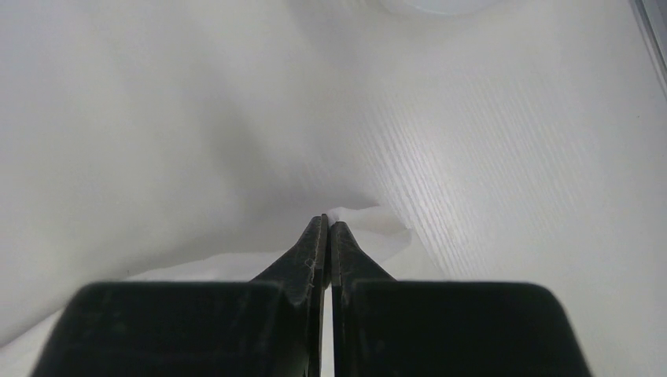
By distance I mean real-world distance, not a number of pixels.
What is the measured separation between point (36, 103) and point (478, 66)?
0.315 meters

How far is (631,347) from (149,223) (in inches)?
15.24

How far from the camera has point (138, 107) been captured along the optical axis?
0.239 m

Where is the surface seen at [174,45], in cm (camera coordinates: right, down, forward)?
(-11.3, -10.1, 23.6)

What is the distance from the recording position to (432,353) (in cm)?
3.0

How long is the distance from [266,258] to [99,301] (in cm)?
22.3

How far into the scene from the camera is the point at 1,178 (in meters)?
0.240

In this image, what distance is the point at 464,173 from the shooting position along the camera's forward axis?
0.252 m

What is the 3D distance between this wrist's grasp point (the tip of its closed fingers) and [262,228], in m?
0.113

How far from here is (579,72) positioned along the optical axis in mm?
248

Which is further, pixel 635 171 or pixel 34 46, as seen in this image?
pixel 635 171

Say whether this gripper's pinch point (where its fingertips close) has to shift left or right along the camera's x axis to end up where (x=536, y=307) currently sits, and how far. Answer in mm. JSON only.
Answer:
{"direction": "right", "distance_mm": 23}

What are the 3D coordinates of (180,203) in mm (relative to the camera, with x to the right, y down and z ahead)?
(-113, 10, 246)

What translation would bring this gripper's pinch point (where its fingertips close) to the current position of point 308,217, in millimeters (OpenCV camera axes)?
(-17, 3, 101)

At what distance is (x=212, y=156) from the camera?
24.4cm

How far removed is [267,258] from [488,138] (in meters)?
0.186

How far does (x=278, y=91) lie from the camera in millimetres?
242

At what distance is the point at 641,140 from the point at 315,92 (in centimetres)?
24.8

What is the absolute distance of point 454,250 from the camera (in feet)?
0.844

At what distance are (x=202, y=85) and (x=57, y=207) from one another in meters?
0.138

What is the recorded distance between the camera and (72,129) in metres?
0.239

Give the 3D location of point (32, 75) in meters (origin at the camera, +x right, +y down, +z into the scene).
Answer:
(-0.211, -0.080, 0.235)

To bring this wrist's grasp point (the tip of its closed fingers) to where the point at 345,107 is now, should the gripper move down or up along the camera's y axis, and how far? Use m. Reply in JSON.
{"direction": "up", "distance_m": 0.076}
